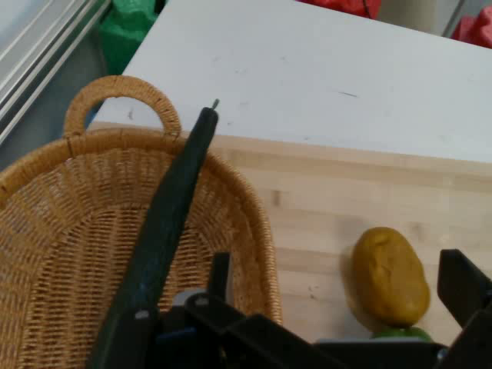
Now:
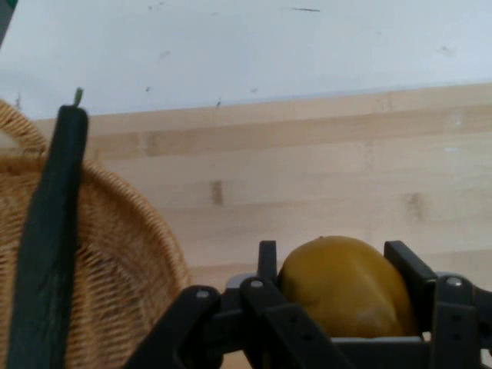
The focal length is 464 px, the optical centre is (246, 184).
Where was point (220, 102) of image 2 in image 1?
[282, 140]
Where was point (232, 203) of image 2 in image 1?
[287, 206]
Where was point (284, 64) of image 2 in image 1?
[329, 125]
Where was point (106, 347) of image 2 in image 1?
[186, 286]
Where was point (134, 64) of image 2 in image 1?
[221, 105]
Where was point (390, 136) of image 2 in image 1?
[403, 183]
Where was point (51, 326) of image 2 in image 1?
[170, 248]
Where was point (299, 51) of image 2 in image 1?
[340, 119]
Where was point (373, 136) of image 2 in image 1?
[391, 181]
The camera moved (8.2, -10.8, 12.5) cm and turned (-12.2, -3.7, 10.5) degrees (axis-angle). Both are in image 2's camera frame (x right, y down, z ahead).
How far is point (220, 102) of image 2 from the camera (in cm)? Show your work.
Match in image 1: (282, 140)
Lens distortion: small
Without the rotation = (282, 140) rotated by (12.2, 3.7, -10.5) degrees = (296, 27)
Disparity in x = 296 - 220 = 76 px
Pixels from centre = 296 - 246 = 50 px
Depth = (focal length × move right - pixels from centre × move ahead) / disparity = (464 × 8.2 - 50 × 12.5) / 76 = (3804.8 - 625) / 76 = 3179.8 / 76 = 41.8 cm
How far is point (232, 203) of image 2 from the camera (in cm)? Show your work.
Match in image 1: (287, 206)
Lens distortion: small
Without the rotation = (287, 206) rotated by (12.2, 3.7, -10.5) degrees = (312, 96)
Disparity in y = 96 - 203 = -107 px
Pixels from centre = 96 - 184 = -88 px
Depth = (focal length × move down - pixels from centre × move ahead) / disparity = (464 × (-10.8) - (-88) × 12.5) / (-107) = (-5011.2 - (-1100)) / (-107) = -3911.2 / (-107) = 36.6 cm
